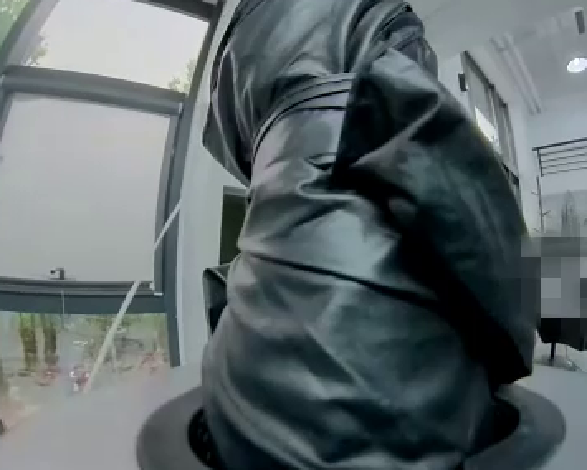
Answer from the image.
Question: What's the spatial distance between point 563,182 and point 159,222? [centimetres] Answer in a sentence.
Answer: A straight line from point 563,182 to point 159,222 would be 690.0 centimetres long.

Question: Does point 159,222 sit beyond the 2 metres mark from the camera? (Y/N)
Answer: N

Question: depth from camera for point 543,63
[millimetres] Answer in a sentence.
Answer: Point 543,63 appears at a camera distance of 2946 millimetres.

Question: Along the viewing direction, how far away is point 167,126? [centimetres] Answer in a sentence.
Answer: The z-distance from the camera to point 167,126 is 108.8 centimetres.

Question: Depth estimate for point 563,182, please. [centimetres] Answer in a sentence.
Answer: Point 563,182 appears at a camera distance of 341.5 centimetres.

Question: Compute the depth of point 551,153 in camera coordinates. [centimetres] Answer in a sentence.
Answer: The estimated depth of point 551,153 from the camera is 371.1 centimetres.

